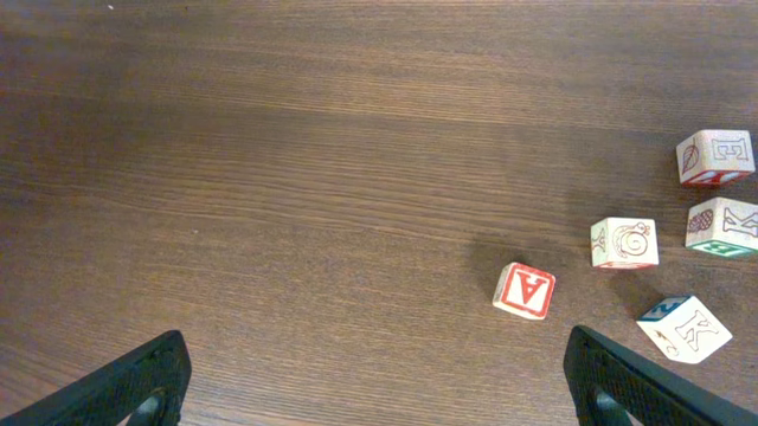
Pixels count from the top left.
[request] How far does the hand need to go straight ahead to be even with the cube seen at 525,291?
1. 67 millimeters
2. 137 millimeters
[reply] 2
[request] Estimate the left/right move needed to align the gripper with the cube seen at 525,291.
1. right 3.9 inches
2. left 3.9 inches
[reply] 1
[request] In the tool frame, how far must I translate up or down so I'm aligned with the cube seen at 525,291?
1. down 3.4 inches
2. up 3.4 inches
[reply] 1
